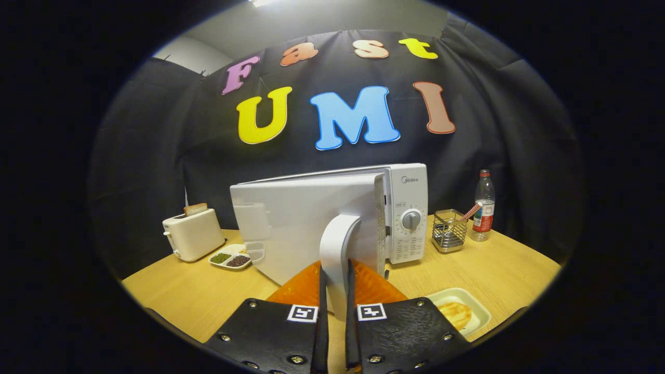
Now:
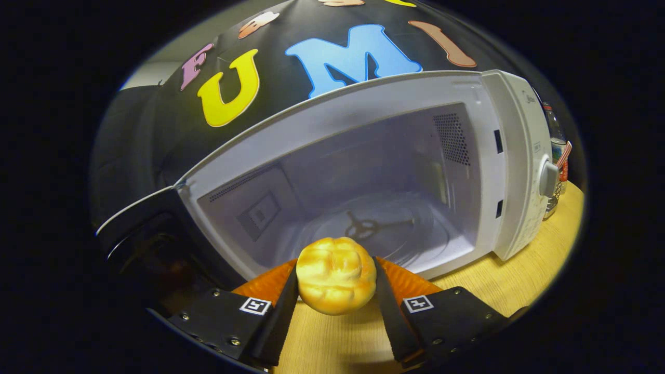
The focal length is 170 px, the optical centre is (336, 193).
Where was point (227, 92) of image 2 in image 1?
[261, 118]
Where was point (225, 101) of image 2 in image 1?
[258, 125]
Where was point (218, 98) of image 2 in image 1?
[253, 120]
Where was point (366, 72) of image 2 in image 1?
[358, 134]
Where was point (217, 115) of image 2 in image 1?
[249, 134]
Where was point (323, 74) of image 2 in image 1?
[330, 129]
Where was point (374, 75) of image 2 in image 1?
[363, 138]
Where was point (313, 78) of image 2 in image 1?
[322, 130]
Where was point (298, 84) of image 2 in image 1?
[311, 132]
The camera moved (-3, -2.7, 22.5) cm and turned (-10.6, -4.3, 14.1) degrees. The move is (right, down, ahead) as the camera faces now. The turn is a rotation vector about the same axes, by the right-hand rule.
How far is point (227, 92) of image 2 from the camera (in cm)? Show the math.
Match in image 1: (261, 118)
Lens distortion: too large to triangulate
Depth ~ 38.0 cm
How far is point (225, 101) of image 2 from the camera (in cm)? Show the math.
Match in image 1: (258, 125)
Lens distortion: too large to triangulate
Depth ~ 39.2 cm
